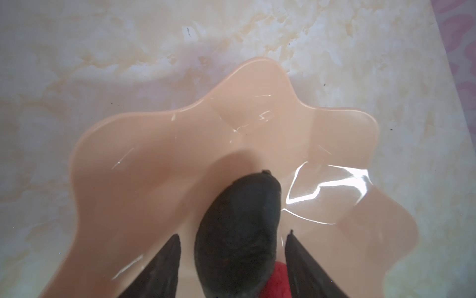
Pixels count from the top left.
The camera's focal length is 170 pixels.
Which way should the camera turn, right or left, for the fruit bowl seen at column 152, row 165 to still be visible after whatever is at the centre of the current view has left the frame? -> left
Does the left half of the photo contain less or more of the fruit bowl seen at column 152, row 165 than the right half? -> more
